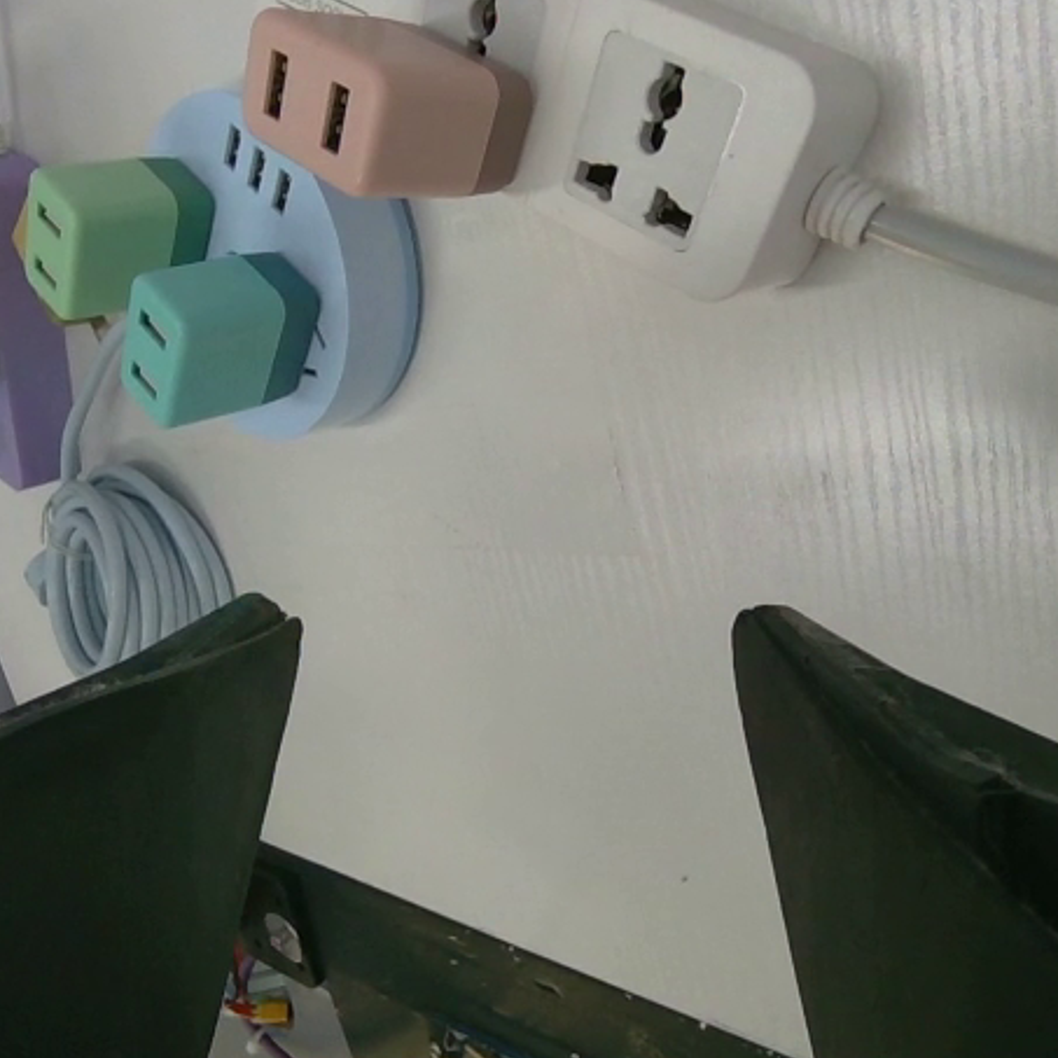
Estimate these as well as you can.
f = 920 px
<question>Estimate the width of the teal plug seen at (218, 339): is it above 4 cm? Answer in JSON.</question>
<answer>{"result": true}</answer>
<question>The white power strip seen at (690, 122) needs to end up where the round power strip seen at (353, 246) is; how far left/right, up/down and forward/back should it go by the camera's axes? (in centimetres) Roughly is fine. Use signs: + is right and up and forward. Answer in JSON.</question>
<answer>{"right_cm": -8, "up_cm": 0, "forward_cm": 8}</answer>
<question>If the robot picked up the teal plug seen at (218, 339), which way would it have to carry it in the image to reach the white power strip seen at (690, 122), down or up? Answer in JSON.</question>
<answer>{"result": "up"}</answer>
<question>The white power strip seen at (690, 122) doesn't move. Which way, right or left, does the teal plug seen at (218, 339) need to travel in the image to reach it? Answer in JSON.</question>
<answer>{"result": "right"}</answer>
